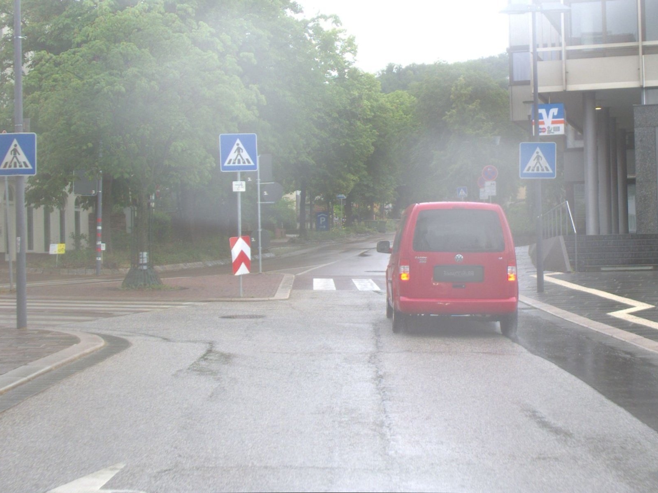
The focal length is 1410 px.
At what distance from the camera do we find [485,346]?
58.4ft

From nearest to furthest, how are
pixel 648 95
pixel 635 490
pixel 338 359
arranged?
pixel 635 490 → pixel 338 359 → pixel 648 95

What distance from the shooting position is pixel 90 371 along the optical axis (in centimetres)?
1450

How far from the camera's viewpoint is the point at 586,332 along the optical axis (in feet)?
65.1

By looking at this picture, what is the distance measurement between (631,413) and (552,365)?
12.9ft

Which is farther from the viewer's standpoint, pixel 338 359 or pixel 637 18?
pixel 637 18

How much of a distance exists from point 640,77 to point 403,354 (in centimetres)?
3170

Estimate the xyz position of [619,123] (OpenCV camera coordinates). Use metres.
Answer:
(10.84, -4.54, 52.55)

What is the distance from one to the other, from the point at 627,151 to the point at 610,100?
252 inches

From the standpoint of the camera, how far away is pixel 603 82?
1824 inches

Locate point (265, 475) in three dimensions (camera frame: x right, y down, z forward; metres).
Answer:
(-0.39, 1.39, 8.59)

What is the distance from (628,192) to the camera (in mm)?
56185

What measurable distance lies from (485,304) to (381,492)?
10.5 m

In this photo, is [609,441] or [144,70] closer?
[609,441]

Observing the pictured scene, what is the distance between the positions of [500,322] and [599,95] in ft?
98.6

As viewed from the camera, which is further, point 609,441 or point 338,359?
point 338,359

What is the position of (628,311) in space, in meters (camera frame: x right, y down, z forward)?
(4.88, 1.05, 23.02)

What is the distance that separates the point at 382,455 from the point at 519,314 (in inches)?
372

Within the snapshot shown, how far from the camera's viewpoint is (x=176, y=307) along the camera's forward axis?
25.6 m

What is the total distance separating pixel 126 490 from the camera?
26.5ft

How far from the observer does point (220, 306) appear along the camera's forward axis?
83.4 ft

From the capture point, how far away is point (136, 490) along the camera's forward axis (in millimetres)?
8121

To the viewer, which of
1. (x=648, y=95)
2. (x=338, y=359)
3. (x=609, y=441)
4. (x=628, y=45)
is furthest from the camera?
(x=648, y=95)
